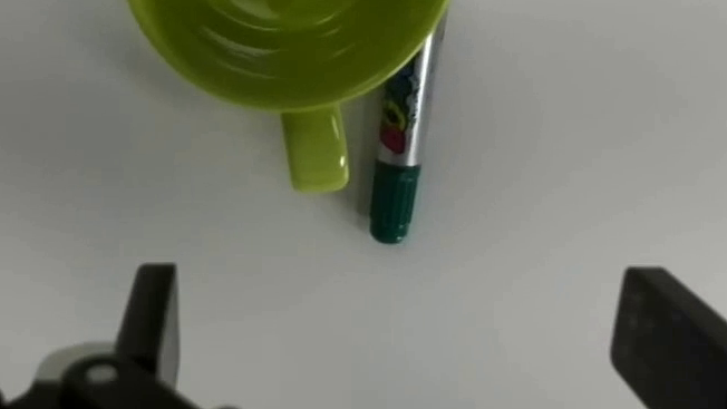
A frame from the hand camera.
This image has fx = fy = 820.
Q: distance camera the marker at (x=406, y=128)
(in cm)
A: 29.9
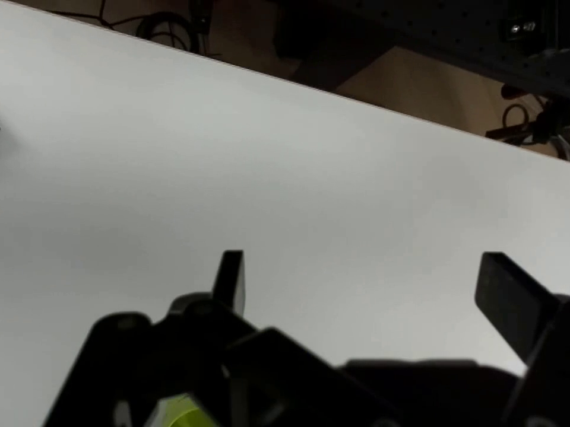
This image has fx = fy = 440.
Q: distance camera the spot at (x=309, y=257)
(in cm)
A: 52.5
